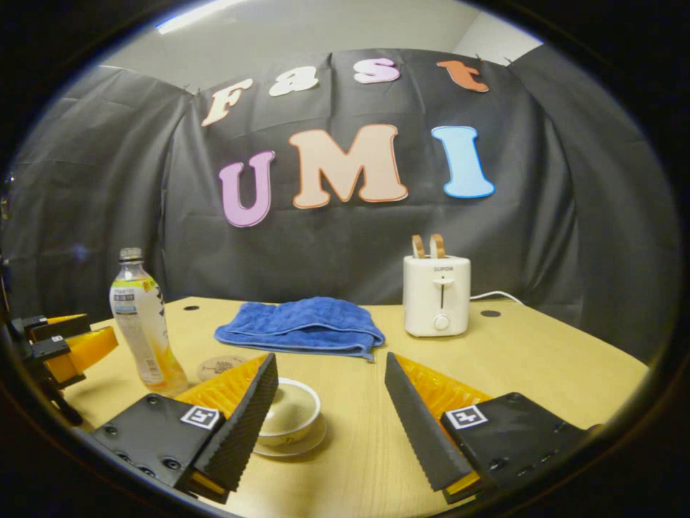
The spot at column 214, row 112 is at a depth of 855 mm.
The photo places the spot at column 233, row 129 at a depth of 816 mm.
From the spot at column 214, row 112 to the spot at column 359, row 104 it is 801 mm.
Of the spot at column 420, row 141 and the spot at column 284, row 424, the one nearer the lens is the spot at column 284, row 424.
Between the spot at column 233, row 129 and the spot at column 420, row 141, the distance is 809 mm.
